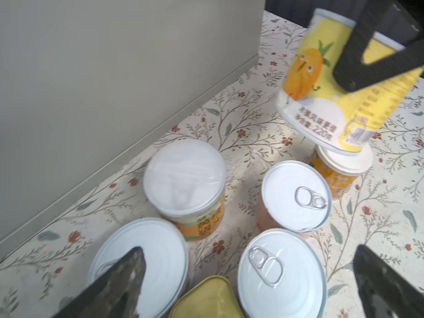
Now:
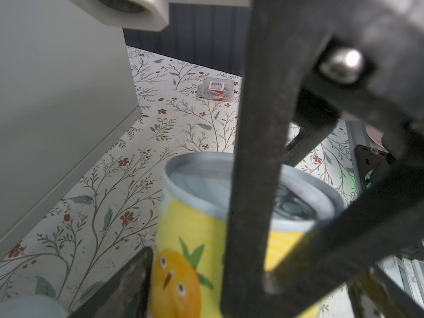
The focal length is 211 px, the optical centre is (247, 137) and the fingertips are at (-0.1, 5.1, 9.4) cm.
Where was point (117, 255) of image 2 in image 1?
[233, 155]
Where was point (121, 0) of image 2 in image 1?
out of view
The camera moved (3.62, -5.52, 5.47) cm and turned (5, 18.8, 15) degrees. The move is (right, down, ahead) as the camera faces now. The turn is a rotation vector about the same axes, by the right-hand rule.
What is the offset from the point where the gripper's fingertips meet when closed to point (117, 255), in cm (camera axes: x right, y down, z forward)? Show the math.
Match in image 1: (233, 155)
Lens distortion: small, but non-square pixels can throw off triangulation
Estimated depth ≈ 23.7 cm
Right of the camera ≈ -14.8 cm
Down from the camera ≈ 12.5 cm
Offset = (right, down, depth) - fingertips = (-14.8, 12.5, 23.7) - (-0.1, 5.1, 9.4) = (-14.7, 7.4, 14.3) cm
Is that point where the fingertips would close? no
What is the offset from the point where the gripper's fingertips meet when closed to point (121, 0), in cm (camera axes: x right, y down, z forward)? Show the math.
Match in image 1: out of view, so can't triangulate
Estimated depth ≈ 7.4 cm
Right of the camera ≈ -4.5 cm
Down from the camera ≈ -4.5 cm
Offset = (right, down, depth) - fingertips = (-4.5, -4.5, 7.4) - (-0.1, 5.1, 9.4) = (-4.4, -9.6, -2.0) cm
Is that point where the fingertips would close? no
